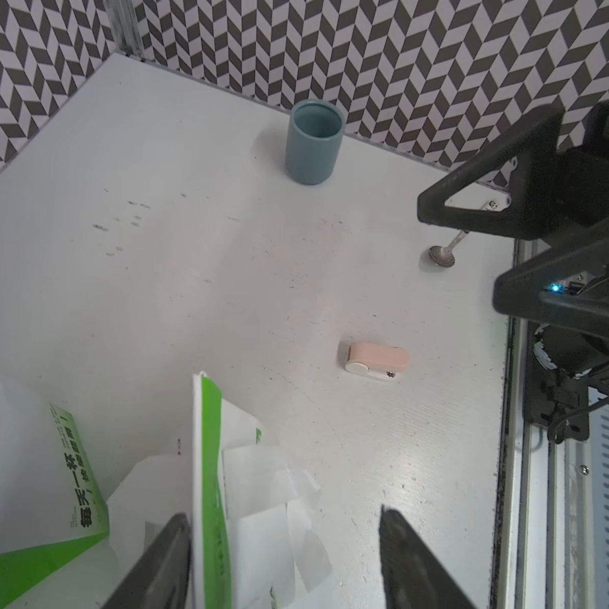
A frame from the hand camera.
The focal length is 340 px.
* **the grey-blue cup width, estimated:** 70 millimetres
* **the grey-blue cup z-depth:** 478 millimetres
